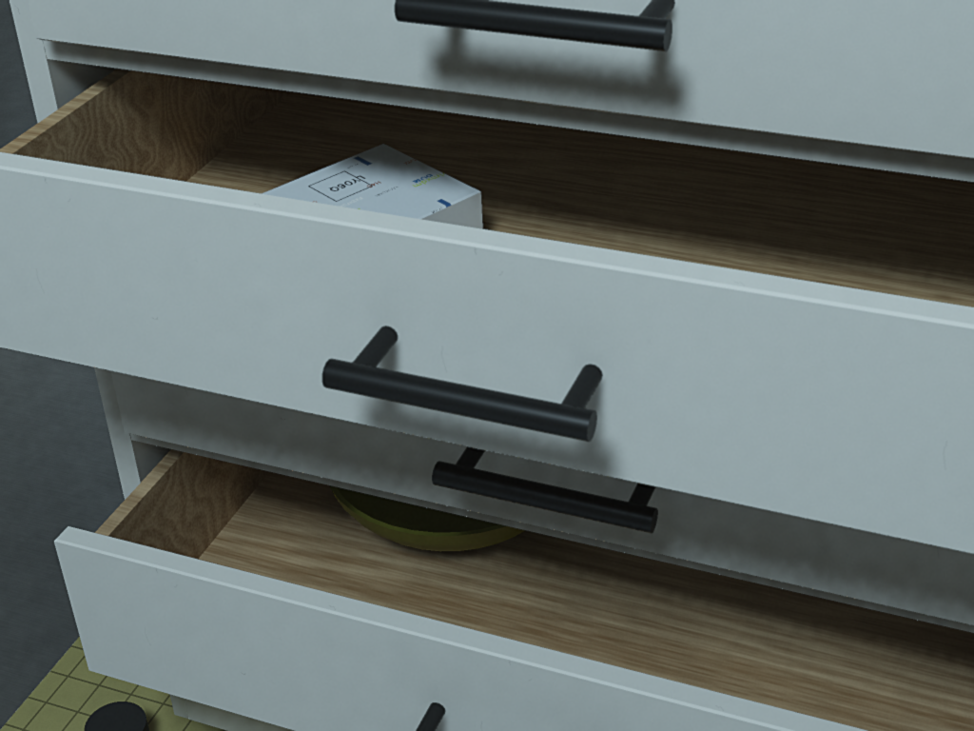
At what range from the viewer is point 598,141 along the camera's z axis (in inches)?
30.98

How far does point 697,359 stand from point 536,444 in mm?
79

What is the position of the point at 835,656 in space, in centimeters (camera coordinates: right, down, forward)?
(18.0, 15.0, 76.8)

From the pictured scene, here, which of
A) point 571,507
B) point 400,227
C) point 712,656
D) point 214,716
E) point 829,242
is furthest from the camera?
point 214,716

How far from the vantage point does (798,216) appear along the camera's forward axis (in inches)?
27.99

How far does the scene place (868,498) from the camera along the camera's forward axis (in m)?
0.52

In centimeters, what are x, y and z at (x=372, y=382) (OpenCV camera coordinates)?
(-4.1, 0.6, 52.8)

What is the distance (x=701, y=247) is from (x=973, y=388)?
229mm

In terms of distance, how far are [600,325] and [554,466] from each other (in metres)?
0.17

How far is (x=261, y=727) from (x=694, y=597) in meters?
0.27

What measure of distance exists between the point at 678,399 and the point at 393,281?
112 millimetres

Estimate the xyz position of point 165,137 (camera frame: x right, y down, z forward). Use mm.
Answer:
(-160, -114, 744)

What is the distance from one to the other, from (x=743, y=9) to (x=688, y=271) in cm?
9.9

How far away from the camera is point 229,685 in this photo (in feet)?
2.44

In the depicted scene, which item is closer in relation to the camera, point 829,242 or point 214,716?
point 829,242

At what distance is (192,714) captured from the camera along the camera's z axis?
0.89 metres

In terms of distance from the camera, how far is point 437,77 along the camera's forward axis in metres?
0.59

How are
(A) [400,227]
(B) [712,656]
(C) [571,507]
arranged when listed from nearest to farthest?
(A) [400,227]
(C) [571,507]
(B) [712,656]

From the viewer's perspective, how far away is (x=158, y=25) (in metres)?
0.62

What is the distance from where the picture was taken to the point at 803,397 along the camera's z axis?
0.50 m

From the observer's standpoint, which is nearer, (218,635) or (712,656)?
(218,635)

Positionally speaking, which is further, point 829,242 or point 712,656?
point 712,656

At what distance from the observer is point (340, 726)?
2.387 feet
